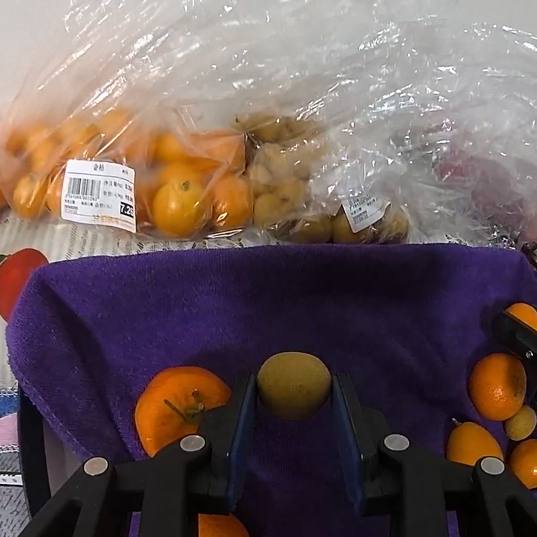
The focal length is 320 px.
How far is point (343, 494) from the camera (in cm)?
13.4
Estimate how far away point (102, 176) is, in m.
0.144
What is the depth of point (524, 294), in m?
0.205
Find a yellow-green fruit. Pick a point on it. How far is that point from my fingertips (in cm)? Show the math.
Where the fingertips would meet: pixel (292, 384), depth ≈ 13.1 cm
Yellow-green fruit: pixel (293, 383), depth ≈ 11.0 cm
Ahead = object depth − fingertip depth = 11.0 − 13.1 = -2.1 cm
Right of the fingertips ≈ 0.0 cm
Down from the fingertips ≈ -0.6 cm
Distance = √(ahead² + right² + down²) = √((-2.1)² + 0.0² + (-0.6)²) = 2.2 cm
